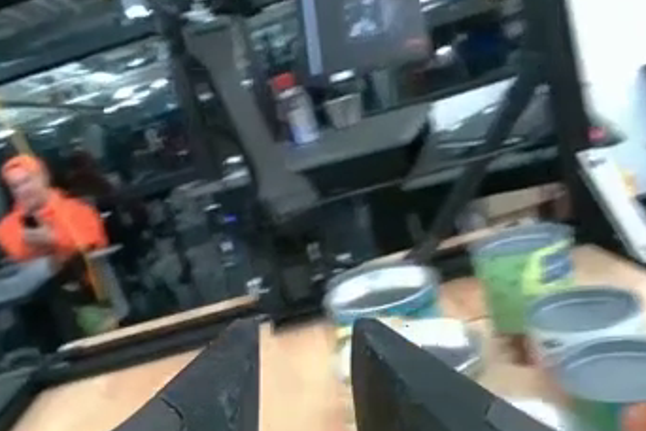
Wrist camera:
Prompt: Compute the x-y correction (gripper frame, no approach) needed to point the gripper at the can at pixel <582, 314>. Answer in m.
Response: Aligning the claw with the can at pixel <582, 314> in gripper coordinates takes 0.193 m right and 0.115 m down.

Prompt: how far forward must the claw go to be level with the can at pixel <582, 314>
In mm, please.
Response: In the pointing direction, the distance still to close between the jaws and the can at pixel <582, 314> is 233 mm.

